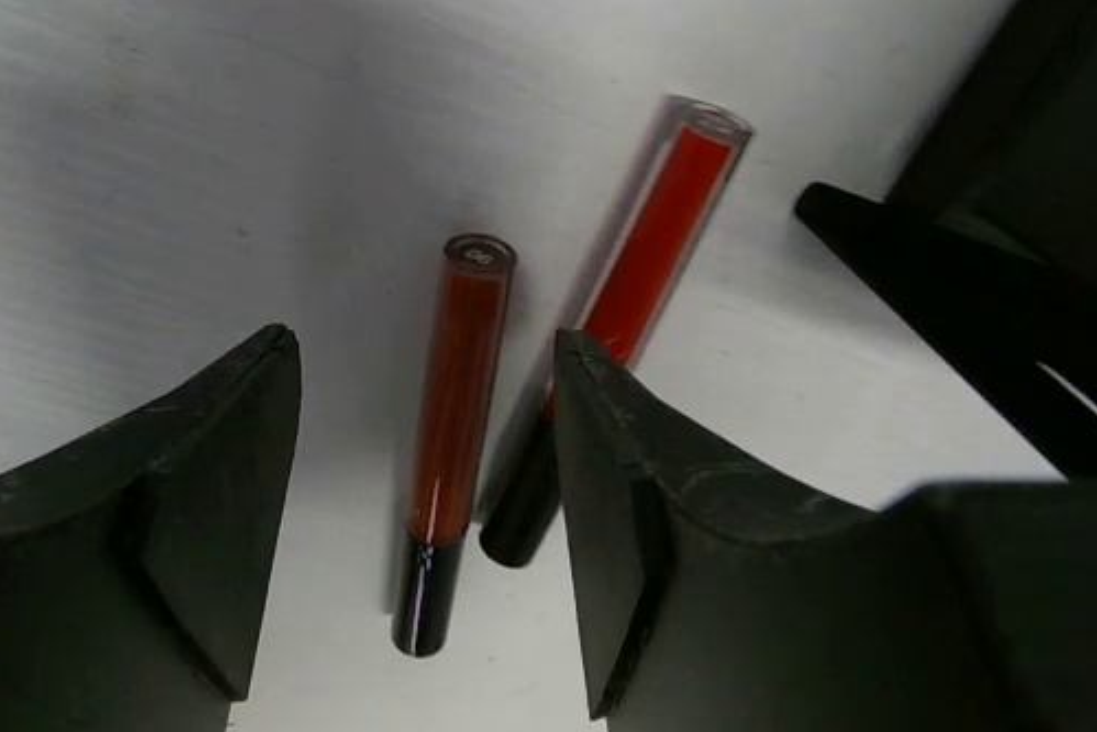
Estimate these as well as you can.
Prompt: teleop here, will the darker pencil fit between the pads at 2.6cm open?
[1] Yes
[2] No
Response: 1

